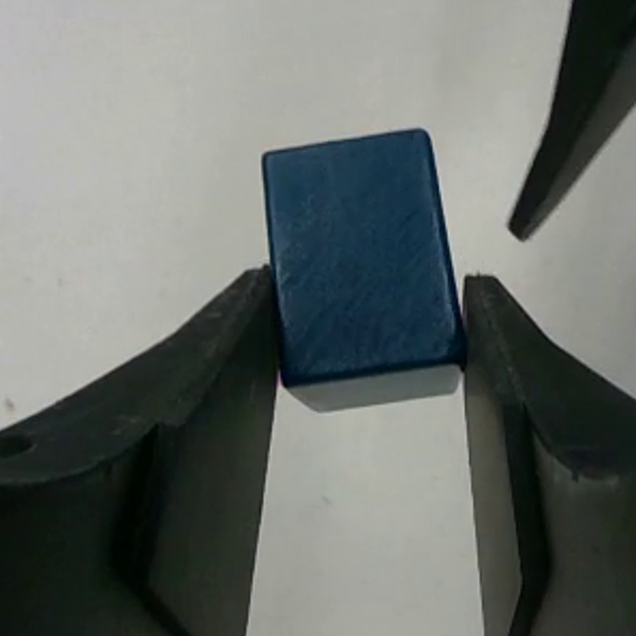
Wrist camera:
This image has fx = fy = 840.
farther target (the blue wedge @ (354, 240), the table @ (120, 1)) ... The table
